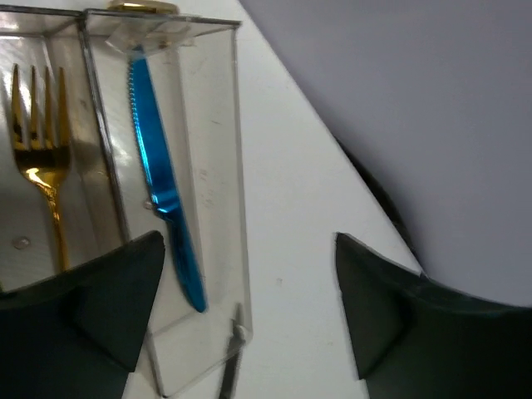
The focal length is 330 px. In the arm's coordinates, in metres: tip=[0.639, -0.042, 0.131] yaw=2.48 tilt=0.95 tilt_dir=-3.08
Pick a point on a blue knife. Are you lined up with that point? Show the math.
Blue knife: at (162, 179)
Where the gripper would land, going straight down: (135, 192)
Error right in the image ~ 0.019 m
Error up in the image ~ 0.007 m
Image right, in the arm's axes = (cos(yaw), sin(yaw)) = (cos(2.48), sin(2.48)) = (-0.789, 0.614)
Image up, in the arm's axes = (-sin(yaw), cos(yaw)) = (-0.614, -0.789)
Move = error right * image right + error up * image up = 0.019 * (-0.789, 0.614) + 0.007 * (-0.614, -0.789) = (-0.019, 0.006) m
Goal = tip + move = (0.639, -0.042) + (-0.019, 0.006) = (0.620, -0.036) m
Length of the move = sqrt((-0.019)**2 + 0.006**2) = 0.01992 m
Lined up (within 0.02 m)? 0.01992 < 0.02, so yes
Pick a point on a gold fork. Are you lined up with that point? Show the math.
Gold fork: at (43, 166)
Where the gripper would land, going straight down: (135, 192)
Error right in the image ~ -0.052 m
Error up in the image ~ 0.026 m
Image right, in the arm's axes = (cos(yaw), sin(yaw)) = (cos(2.48), sin(2.48)) = (-0.789, 0.614)
Image up, in the arm's axes = (-sin(yaw), cos(yaw)) = (-0.614, -0.789)
Move = error right * image right + error up * image up = -0.052 * (-0.789, 0.614) + 0.026 * (-0.614, -0.789) = (0.025, -0.052) m
Goal = tip + move = (0.639, -0.042) + (0.025, -0.052) = (0.664, -0.094) m
Length of the move = sqrt(0.025**2 + (-0.052)**2) = 0.058 m
Lined up (within 0.02 m)? 0.058 >= 0.02, so no
